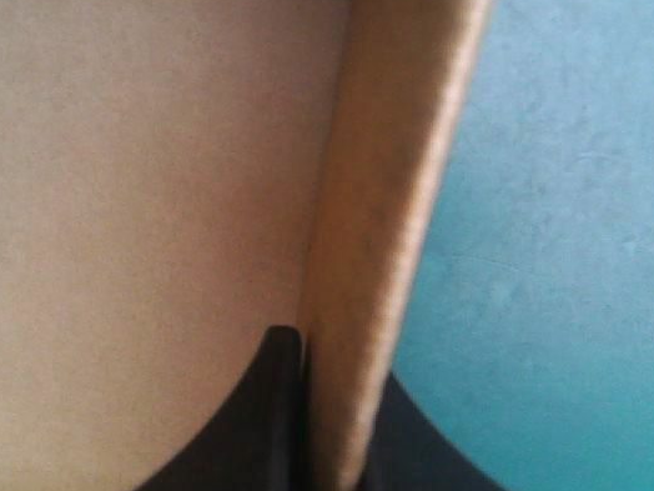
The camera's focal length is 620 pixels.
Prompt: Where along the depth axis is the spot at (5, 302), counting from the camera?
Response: Roughly 182 millimetres

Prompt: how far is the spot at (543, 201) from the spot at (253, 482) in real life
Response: Roughly 124 millimetres

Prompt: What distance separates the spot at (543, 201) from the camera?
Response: Roughly 169 millimetres

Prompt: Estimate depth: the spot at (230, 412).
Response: Roughly 88 millimetres

